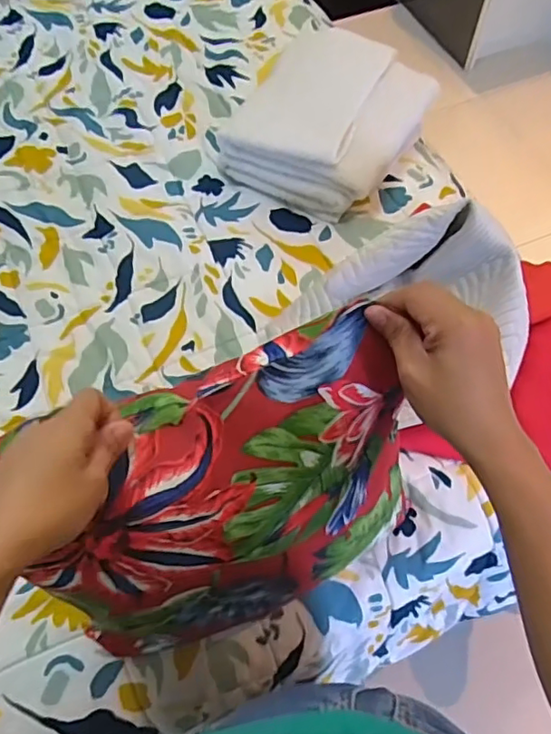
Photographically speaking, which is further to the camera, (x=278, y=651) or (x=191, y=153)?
(x=191, y=153)

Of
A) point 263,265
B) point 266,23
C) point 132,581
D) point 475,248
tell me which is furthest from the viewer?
point 266,23

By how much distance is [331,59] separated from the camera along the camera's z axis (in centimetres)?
101.6

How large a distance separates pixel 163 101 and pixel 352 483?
829mm

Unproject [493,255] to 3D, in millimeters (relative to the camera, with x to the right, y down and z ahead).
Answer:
(262, -134, 703)

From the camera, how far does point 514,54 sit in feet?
6.484

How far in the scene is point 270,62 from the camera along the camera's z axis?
1047mm

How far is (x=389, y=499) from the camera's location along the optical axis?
0.576m

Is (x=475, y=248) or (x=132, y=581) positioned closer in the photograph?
(x=132, y=581)

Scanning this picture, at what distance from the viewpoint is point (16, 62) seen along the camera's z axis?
3.500 feet

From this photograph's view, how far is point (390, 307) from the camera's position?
390 mm

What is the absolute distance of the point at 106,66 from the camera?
3.468 ft

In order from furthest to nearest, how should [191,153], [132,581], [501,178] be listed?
[501,178] → [191,153] → [132,581]

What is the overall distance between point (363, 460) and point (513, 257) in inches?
14.78

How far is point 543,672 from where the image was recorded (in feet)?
1.163

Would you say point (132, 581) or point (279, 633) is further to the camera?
point (279, 633)

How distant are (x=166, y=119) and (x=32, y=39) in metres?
0.335

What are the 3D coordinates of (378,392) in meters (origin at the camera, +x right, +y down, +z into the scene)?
(0.075, 0.019, 0.427)

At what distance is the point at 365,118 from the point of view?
866 mm

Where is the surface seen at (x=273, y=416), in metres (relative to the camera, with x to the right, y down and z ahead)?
(-0.002, 0.034, 0.399)

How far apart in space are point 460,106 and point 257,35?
1063mm

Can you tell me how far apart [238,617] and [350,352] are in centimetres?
28.7

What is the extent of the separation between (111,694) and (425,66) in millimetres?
2008
